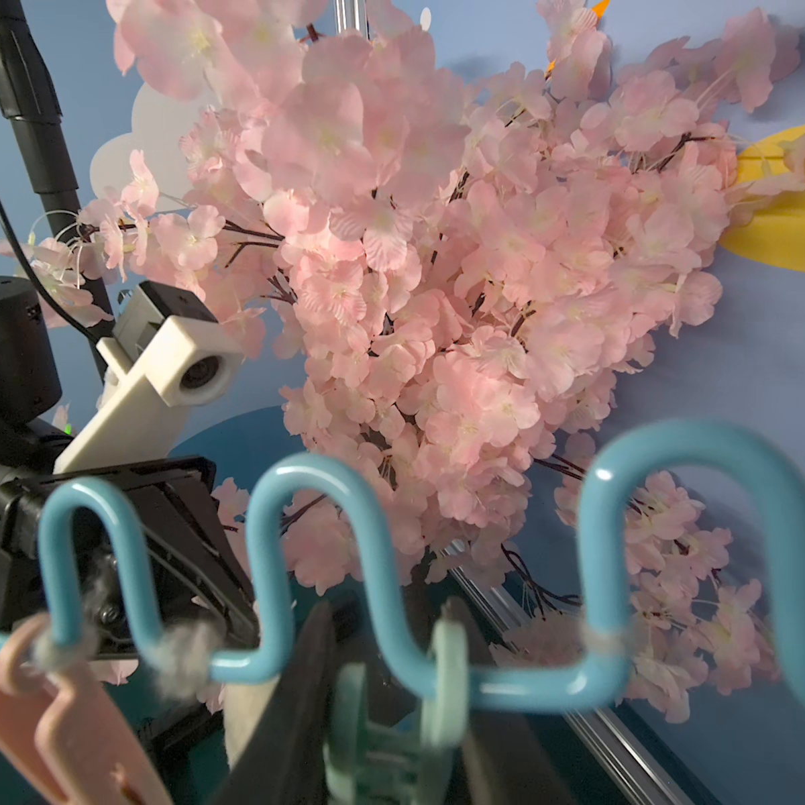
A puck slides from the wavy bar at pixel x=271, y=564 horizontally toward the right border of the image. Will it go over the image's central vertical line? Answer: yes
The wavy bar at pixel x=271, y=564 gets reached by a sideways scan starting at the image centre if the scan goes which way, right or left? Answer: left
